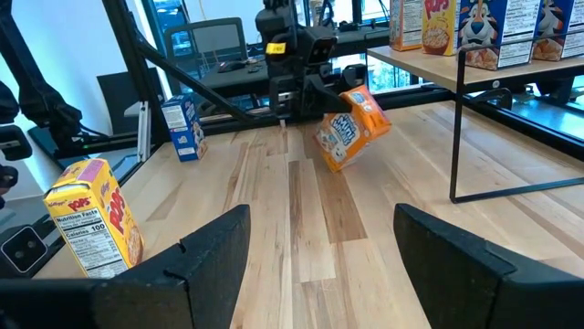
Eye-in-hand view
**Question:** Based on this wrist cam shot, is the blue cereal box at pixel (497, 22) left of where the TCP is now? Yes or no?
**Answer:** No.

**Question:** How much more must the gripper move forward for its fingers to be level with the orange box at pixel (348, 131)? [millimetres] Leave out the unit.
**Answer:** 324

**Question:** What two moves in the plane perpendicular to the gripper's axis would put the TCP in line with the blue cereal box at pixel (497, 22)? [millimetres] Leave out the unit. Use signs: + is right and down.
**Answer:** 200, -88

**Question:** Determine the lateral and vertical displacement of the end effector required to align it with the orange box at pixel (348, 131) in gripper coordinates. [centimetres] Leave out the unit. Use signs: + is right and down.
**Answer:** 6.0, 4.9

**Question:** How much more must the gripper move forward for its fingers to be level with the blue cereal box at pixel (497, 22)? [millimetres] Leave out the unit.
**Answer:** 249

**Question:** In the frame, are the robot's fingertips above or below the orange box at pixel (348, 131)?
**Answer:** Below.

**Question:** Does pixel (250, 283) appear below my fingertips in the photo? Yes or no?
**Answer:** Yes.

